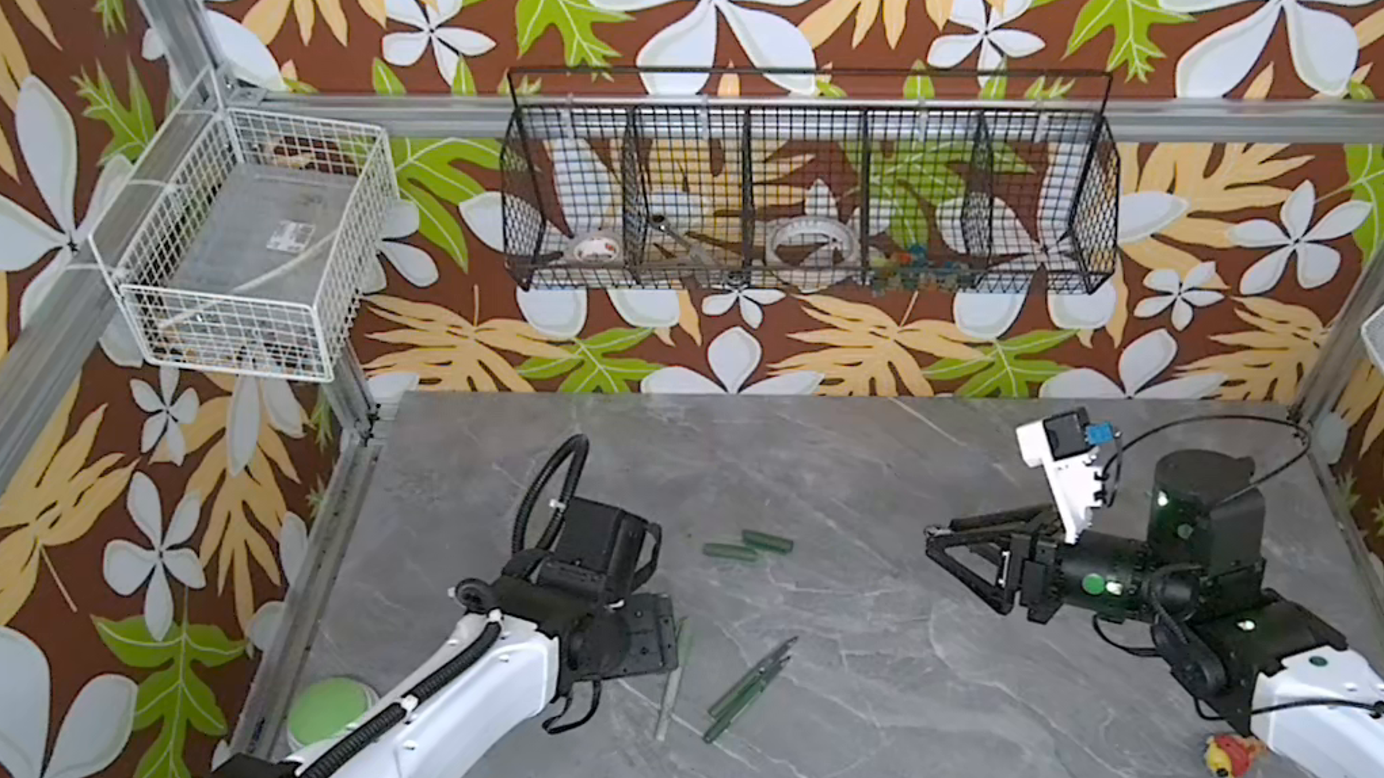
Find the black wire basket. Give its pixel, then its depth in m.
(823, 182), 1.009 m
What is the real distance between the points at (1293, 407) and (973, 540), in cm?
75.8
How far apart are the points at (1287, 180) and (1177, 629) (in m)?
0.627
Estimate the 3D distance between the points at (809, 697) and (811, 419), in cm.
38.3
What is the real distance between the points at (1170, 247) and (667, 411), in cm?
61.0
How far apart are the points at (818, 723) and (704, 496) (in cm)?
31.4
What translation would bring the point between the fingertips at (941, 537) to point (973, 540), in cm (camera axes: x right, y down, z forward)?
1.5, 0.1, -5.3
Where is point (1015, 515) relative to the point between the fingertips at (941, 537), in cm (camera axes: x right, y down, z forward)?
5.7, -1.7, -0.3
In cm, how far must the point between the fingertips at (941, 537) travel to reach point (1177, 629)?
19.6
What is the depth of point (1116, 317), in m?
1.156
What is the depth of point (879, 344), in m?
1.192
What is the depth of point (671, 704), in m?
0.973
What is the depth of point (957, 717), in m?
0.976
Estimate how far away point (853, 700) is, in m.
0.987
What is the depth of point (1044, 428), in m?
0.704
